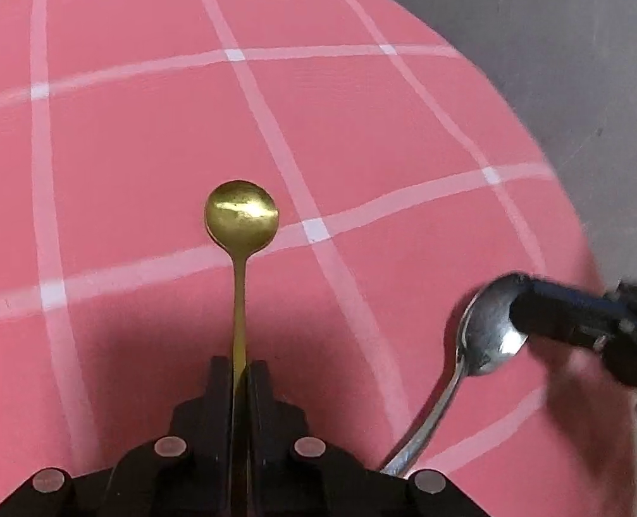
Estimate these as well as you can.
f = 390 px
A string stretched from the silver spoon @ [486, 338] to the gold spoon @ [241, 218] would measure 10.6 centimetres.
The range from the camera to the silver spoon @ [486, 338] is 14.2 centimetres.
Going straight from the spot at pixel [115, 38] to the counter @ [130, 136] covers 7.3 centimetres.
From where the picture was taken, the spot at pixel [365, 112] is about 19.2 centimetres away.
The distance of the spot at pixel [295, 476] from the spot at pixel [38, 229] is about 12.4 centimetres.
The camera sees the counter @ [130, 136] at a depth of 14.7 centimetres.
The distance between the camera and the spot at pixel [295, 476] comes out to 7.4 centimetres.
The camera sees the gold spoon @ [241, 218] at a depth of 14.2 centimetres.
